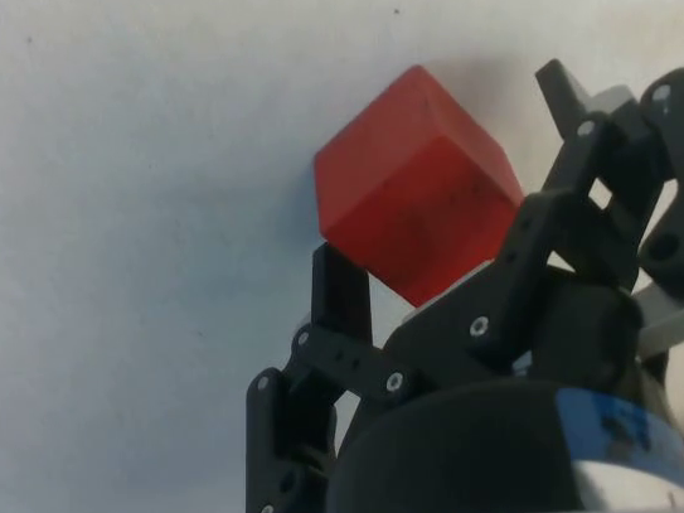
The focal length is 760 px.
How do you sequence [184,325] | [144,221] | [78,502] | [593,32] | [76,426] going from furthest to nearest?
[78,502] → [76,426] → [184,325] → [144,221] → [593,32]

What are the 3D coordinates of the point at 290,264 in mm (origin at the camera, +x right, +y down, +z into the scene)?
(-20, 3, 302)

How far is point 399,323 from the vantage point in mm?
324

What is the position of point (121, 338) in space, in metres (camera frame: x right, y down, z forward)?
(-0.091, 0.034, 0.318)

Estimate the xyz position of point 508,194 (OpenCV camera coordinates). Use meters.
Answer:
(0.050, -0.019, 0.232)

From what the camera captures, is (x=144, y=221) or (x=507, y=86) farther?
(x=144, y=221)

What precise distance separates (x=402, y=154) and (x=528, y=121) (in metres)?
0.070

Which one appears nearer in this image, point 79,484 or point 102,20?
point 102,20

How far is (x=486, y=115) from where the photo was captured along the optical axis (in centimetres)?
27.0

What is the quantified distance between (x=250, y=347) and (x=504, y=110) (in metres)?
0.143

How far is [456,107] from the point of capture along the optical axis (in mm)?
258

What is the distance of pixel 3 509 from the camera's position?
37.8 centimetres

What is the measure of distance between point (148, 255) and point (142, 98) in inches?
2.52

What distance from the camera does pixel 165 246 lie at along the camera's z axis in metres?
0.293

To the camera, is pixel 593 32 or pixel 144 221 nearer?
pixel 593 32

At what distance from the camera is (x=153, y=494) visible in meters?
0.379

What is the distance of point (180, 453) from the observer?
1.189ft

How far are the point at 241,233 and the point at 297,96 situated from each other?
0.060 metres

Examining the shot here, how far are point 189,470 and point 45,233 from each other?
0.475 ft

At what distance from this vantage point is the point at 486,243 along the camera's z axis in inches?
9.34

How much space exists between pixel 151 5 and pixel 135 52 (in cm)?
1.6

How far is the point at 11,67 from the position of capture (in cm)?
24.9

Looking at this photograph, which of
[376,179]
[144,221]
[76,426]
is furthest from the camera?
[76,426]
